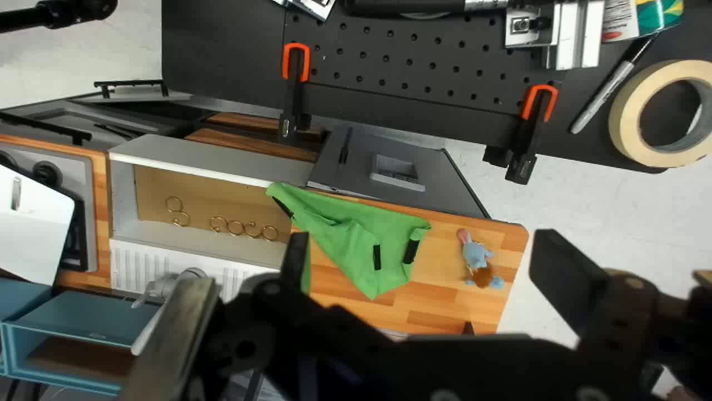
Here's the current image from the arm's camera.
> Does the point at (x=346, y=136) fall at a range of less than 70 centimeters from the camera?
No
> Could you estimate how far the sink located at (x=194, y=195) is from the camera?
Around 79.7 centimeters.
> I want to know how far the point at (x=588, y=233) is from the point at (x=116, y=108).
Around 138.0 centimeters.
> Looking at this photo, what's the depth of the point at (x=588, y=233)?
Roughly 123.4 centimeters.
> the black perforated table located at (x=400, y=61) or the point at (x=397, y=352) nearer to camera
The point at (x=397, y=352) is nearer the lens.
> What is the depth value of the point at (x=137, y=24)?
117.4 centimeters from the camera.
